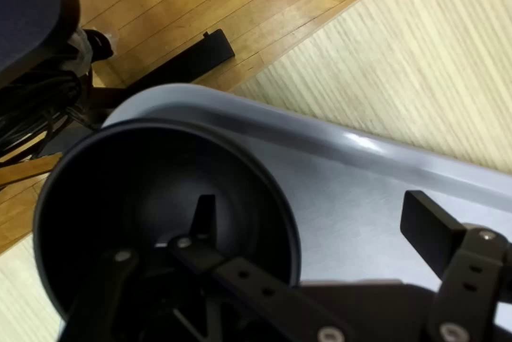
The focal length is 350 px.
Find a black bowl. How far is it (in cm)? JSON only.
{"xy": [128, 182], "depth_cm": 19.0}
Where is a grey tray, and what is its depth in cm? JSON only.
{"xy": [345, 171], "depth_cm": 19.8}
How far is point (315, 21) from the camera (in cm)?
87.9
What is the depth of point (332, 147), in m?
0.185
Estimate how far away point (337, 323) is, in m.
0.072
